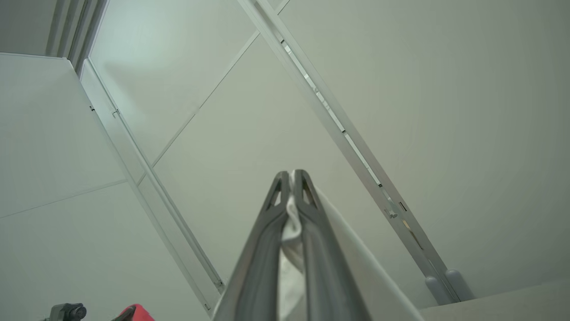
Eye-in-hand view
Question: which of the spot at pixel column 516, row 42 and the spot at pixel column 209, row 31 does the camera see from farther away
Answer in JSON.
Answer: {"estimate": "spot at pixel column 209, row 31"}

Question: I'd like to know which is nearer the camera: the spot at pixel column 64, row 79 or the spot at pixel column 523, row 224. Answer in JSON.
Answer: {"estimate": "spot at pixel column 523, row 224"}

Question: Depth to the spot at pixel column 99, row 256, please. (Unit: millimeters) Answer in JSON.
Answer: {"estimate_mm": 916}

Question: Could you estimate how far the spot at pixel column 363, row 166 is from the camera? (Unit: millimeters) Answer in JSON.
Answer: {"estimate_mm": 723}

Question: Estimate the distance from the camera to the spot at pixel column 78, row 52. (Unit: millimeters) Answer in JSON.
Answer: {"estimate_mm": 1207}

